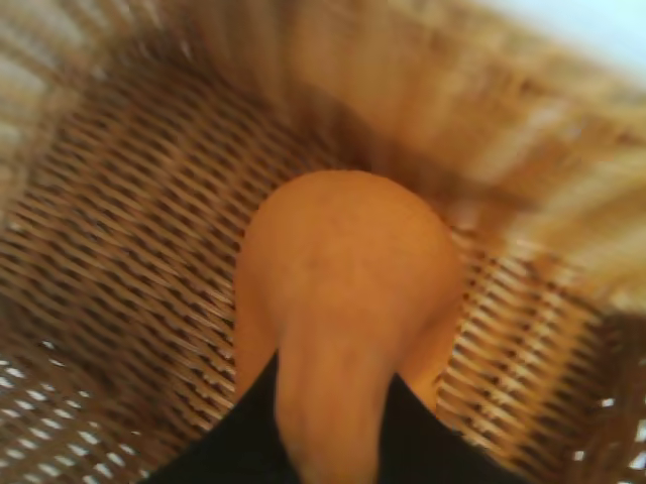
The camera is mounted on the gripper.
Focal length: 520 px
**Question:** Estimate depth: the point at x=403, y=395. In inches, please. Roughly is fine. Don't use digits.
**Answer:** Three inches.

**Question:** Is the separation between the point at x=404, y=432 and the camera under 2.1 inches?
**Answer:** No.

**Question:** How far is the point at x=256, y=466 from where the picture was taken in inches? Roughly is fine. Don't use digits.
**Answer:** Three inches.

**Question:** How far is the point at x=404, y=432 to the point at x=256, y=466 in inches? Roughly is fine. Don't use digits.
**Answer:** One inch.

